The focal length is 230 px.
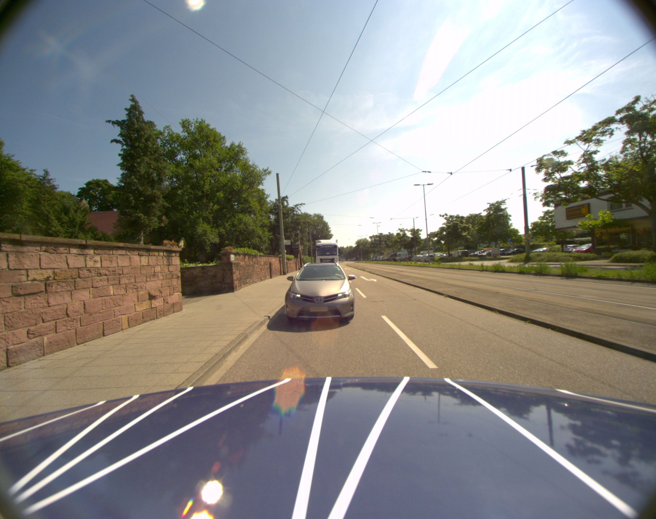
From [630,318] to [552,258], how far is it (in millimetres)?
22445

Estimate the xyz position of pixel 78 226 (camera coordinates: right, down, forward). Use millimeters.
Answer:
(-20611, -2879, 18904)

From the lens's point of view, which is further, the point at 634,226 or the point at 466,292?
the point at 634,226

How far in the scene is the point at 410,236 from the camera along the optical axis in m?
62.5

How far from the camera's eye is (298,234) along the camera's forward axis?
38910mm

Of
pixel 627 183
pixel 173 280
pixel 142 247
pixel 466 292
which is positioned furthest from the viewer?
pixel 627 183

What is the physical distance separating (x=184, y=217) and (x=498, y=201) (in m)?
47.2

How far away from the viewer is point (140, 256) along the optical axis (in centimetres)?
579

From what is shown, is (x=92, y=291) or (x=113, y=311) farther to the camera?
(x=113, y=311)

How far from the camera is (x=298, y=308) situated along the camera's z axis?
17.2 feet

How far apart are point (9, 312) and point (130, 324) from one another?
211 cm

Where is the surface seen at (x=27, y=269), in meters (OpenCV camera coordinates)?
(-4.72, 0.11, 3.60)

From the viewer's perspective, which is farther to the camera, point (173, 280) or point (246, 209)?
point (246, 209)

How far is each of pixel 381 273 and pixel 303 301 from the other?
18414mm

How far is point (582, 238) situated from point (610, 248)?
56.2 metres

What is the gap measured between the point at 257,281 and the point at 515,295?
13889 millimetres

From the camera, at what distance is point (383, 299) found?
9.28m

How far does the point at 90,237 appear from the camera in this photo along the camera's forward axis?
1887 cm

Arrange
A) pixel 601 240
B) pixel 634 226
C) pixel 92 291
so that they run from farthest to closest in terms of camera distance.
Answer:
pixel 601 240, pixel 634 226, pixel 92 291

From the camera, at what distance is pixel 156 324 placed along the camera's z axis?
242 inches

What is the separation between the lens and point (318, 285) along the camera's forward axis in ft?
20.3

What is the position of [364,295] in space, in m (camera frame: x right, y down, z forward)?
(1.58, 1.50, 10.46)

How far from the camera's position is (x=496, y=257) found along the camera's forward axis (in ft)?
131
